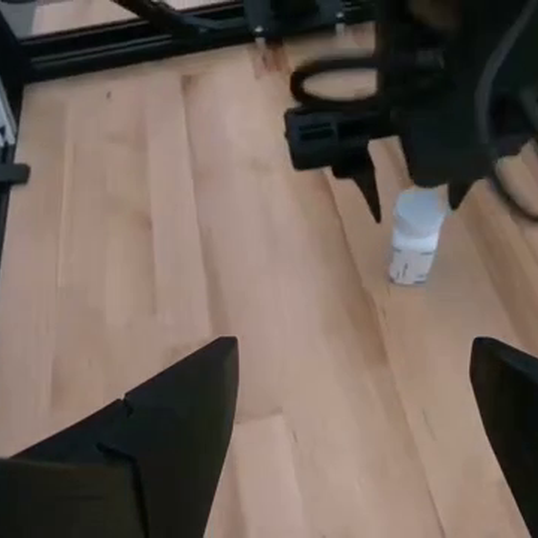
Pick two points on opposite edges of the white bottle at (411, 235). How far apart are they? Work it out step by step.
Physical span ≈ 3.5 cm
Edge pixels: (393, 234), (438, 238)
Span in the image = √((438 − 393)² + (238 − 234)²) = 45 px
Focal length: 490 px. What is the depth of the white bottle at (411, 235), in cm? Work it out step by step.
Distance = focal length × physical span ÷ span in the image = 490 × 3.5 ÷ 45 = 38.1 cm
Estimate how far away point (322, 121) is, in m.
0.308
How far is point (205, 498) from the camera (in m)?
0.084
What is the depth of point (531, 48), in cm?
22.0
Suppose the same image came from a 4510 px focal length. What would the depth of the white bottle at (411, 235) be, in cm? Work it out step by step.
Distance = focal length × physical span ÷ span in the image = 4510 × 3.5 ÷ 45 = 350.8 cm
